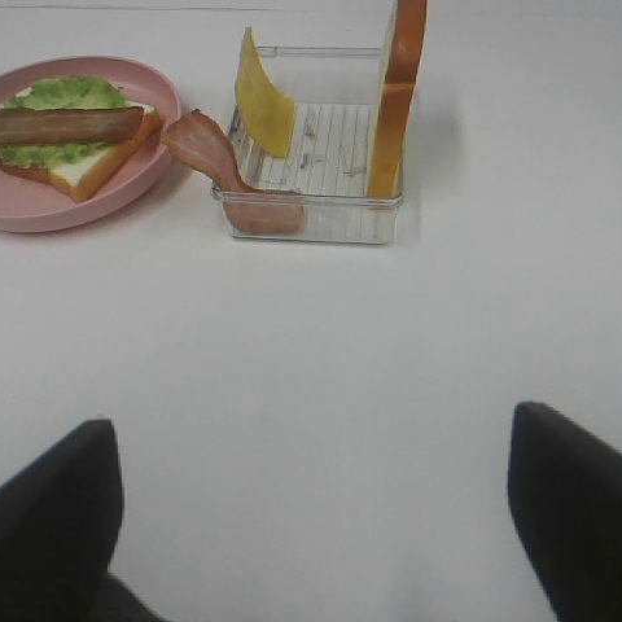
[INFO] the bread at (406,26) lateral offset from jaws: right by 7 cm
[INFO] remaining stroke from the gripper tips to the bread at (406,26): 33 cm
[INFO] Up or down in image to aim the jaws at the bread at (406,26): up
